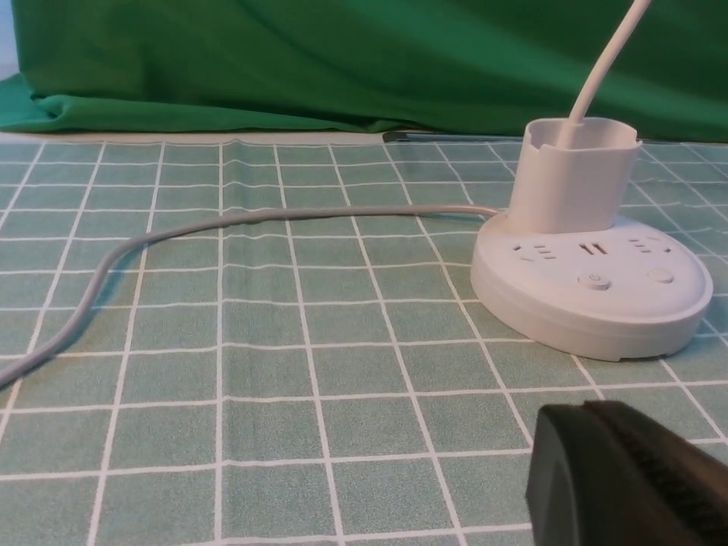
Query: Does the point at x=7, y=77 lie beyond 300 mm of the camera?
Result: yes
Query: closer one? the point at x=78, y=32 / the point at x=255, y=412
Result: point at x=255, y=412
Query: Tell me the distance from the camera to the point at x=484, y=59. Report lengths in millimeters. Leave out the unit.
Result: 606
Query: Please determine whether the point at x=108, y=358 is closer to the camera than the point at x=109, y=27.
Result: yes
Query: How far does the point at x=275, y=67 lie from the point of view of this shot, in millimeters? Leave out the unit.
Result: 609
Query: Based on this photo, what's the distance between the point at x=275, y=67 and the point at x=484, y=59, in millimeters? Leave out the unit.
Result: 183
